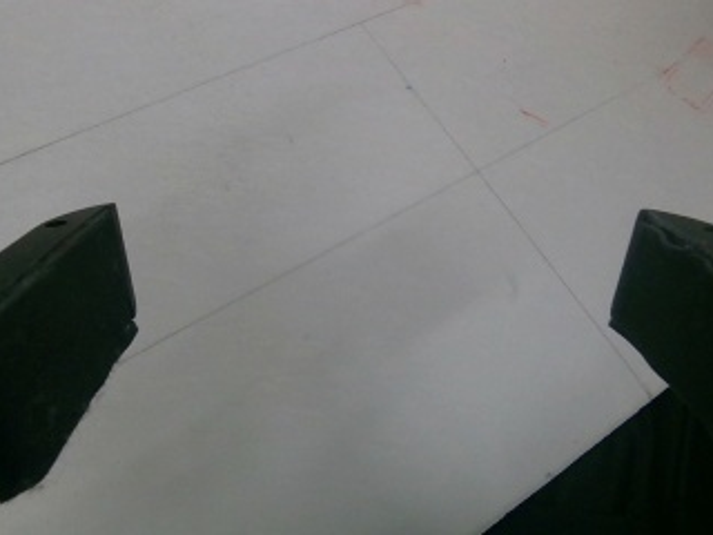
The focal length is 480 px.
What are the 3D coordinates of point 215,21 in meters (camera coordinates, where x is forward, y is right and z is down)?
(0.213, -0.063, -0.110)

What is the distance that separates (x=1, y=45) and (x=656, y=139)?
0.286 meters

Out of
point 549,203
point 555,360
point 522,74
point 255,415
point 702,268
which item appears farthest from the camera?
point 522,74

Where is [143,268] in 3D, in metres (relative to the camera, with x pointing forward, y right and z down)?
(0.167, -0.075, 0.000)

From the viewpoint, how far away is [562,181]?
0.673 ft

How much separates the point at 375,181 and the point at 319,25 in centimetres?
8.5

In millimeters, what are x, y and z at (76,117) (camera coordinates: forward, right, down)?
(186, -111, -60)

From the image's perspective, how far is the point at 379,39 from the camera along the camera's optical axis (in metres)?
0.221

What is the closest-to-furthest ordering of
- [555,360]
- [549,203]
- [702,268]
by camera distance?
[702,268] < [555,360] < [549,203]

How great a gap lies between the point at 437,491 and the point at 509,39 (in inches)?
7.93

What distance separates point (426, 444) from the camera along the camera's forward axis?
159 mm

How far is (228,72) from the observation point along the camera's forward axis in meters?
0.203

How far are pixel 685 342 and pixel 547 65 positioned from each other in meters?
0.190

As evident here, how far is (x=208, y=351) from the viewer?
0.525 ft

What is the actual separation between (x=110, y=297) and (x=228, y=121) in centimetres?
13.2

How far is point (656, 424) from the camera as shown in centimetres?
17.2

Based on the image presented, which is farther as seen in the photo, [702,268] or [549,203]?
[549,203]

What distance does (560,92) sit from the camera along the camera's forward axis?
0.223 meters

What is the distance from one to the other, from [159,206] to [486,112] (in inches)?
5.62

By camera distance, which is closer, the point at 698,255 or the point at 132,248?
the point at 698,255

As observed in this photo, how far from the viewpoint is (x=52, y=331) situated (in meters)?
0.065

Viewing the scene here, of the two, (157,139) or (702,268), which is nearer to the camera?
(702,268)

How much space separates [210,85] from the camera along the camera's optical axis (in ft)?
0.655
